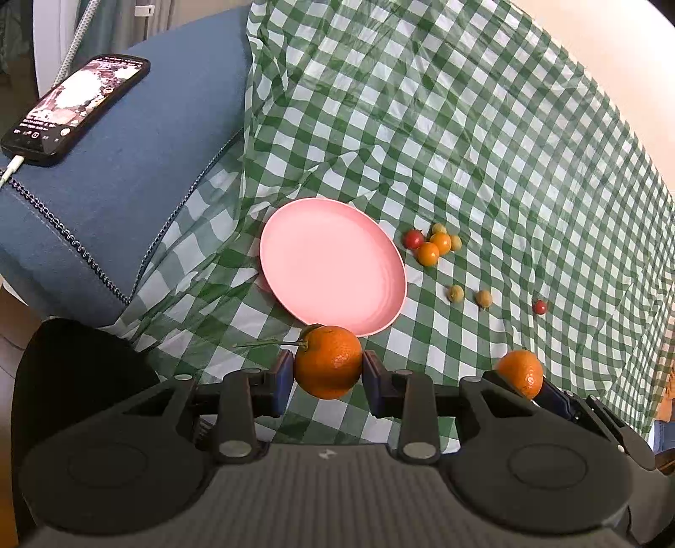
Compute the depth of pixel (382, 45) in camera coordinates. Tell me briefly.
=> The depth of pixel (382, 45) is 477 mm.
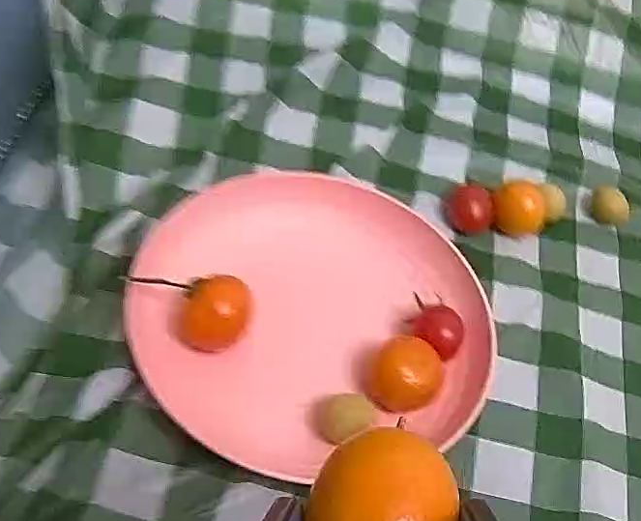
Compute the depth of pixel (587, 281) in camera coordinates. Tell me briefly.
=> The depth of pixel (587, 281) is 465 mm.
